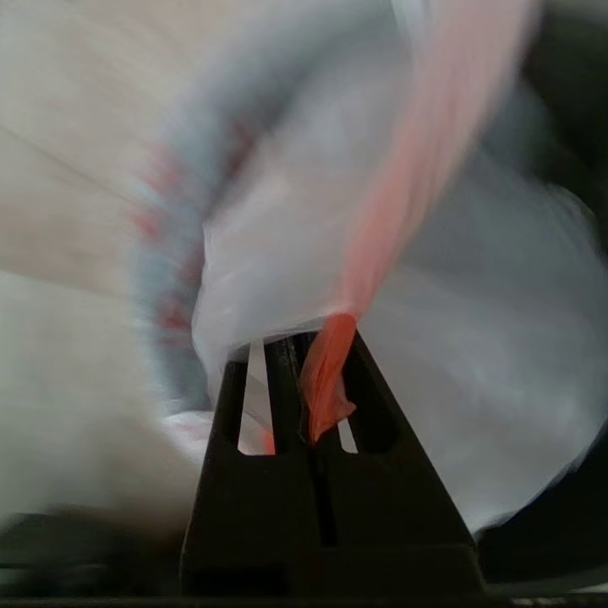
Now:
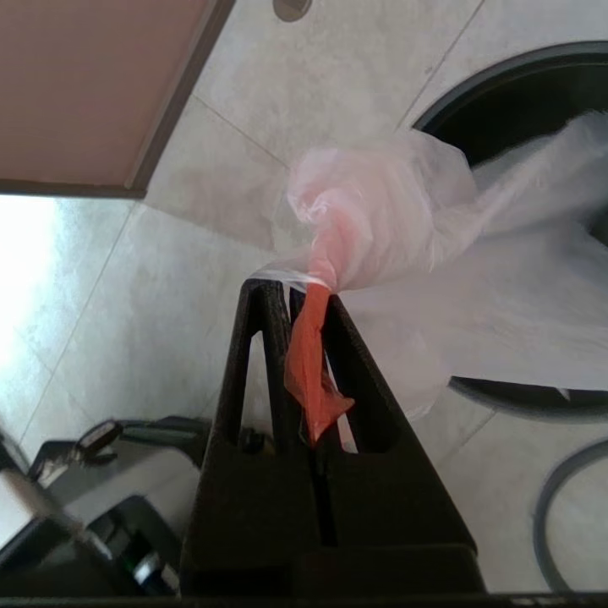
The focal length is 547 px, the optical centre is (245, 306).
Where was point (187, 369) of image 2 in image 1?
[36, 449]
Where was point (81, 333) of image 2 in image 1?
out of view
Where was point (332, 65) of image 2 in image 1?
[121, 40]
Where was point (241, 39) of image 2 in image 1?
[1, 21]
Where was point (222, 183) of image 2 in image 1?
[20, 212]
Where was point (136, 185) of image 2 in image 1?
out of view
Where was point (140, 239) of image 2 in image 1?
out of view
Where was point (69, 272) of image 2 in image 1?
out of view
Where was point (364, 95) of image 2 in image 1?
[168, 75]
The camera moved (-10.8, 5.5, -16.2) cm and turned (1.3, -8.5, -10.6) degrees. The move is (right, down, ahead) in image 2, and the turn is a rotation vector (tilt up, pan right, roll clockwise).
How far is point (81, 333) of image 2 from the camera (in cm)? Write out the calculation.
In image 1: out of view, so can't triangulate
Depth ≈ 103.5 cm
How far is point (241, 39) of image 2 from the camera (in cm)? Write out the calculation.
In image 1: (1, 21)
Lens distortion: small
Without the rotation = (1, 21) rotated by (-1.3, 8.5, 10.6) degrees = (146, 19)
Parallax in x = 146 - 241 = -95 px
Pixels from centre = 146 - 245 = -99 px
Depth = (focal length × move right - pixels from centre × move ahead) / parallax = (547 × (-10.8) - (-99) × (-16.2)) / (-95) = (-5907.6 - 1603.8) / (-95) = -7511.4 / (-95) = 79.1 cm
